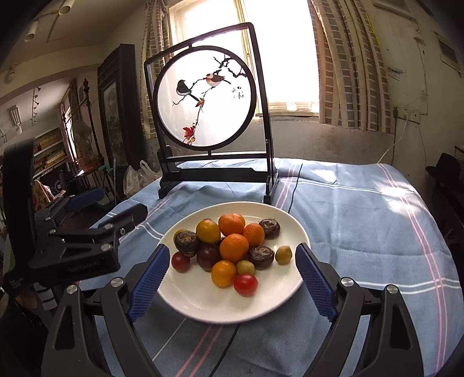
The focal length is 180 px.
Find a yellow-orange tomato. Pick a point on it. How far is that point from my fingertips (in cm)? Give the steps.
Where the fingertips would meet: at (234, 246), depth: about 12.9 cm
Yellow-orange tomato: at (224, 271), depth: about 23.0 cm
Forward = object depth - fingertip depth = 23.0 - 12.9 = 10.1 cm
Right of the fingertips: about -1.2 cm
Down from the fingertips: about 6.5 cm
Total distance = sqrt(forward^2 + right^2 + down^2) = sqrt(10.1^2 + (-1.2)^2 + 6.5^2) = 12.1 cm
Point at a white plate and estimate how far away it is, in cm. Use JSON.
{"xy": [190, 292], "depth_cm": 23.1}
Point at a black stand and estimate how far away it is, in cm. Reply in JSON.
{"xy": [173, 174], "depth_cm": 57.4}
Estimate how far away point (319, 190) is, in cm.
43.6
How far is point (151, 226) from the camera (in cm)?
38.6
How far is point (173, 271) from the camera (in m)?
0.269
